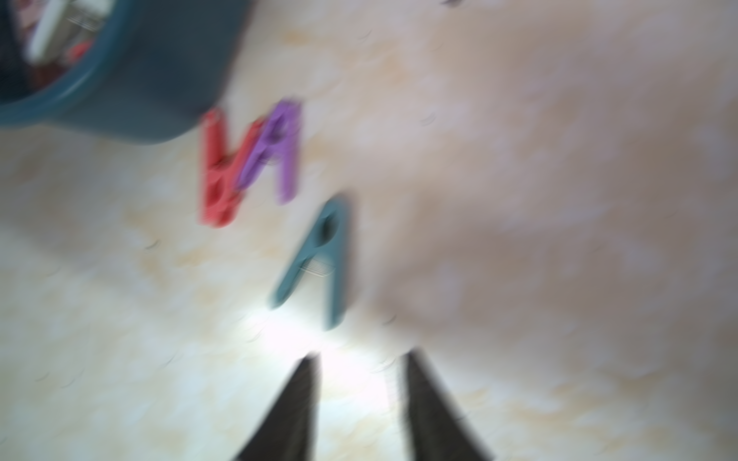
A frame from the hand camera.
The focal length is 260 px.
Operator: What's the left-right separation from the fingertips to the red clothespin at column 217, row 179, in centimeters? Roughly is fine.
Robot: left: 8 cm
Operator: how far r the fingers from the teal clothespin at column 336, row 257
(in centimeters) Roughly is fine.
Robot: around 5 cm
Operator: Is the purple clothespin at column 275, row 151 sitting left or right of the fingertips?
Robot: left
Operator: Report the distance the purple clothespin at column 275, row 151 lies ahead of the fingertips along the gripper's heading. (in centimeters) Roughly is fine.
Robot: around 7 cm
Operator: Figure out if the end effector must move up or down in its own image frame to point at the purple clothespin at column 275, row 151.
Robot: up
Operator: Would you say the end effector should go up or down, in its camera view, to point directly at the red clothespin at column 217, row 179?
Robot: up
